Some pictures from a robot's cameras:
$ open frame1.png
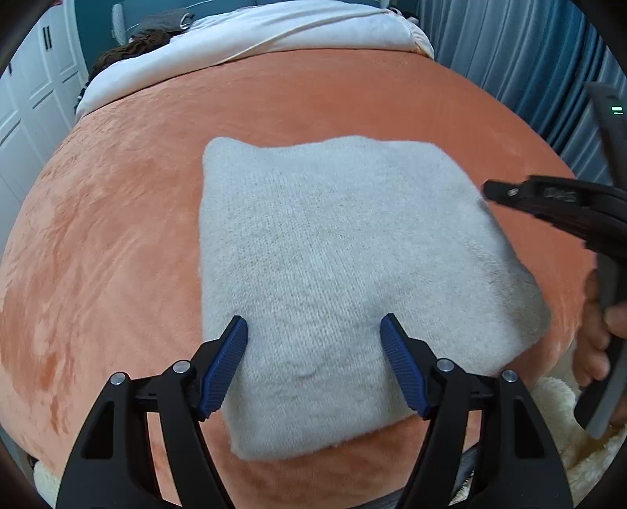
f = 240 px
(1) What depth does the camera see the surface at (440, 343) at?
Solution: 12.6 cm
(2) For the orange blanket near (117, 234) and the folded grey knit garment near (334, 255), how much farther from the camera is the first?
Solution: 7.7 cm
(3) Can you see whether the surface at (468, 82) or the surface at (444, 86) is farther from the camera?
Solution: the surface at (468, 82)
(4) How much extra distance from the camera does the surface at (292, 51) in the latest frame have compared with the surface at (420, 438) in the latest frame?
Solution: 53.2 cm
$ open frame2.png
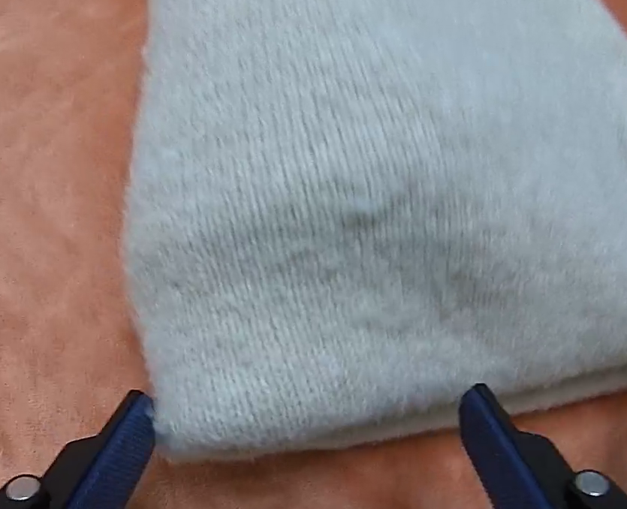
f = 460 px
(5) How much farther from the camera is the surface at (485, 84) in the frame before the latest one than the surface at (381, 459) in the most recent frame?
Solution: 80.8 cm
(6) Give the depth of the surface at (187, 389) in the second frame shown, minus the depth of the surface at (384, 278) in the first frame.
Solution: -3.6 cm
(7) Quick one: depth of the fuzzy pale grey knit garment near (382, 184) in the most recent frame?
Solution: 11.1 cm
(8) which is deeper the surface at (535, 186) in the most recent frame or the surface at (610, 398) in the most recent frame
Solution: the surface at (610, 398) in the most recent frame
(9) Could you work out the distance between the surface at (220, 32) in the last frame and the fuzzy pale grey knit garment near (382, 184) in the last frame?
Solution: 6.4 cm
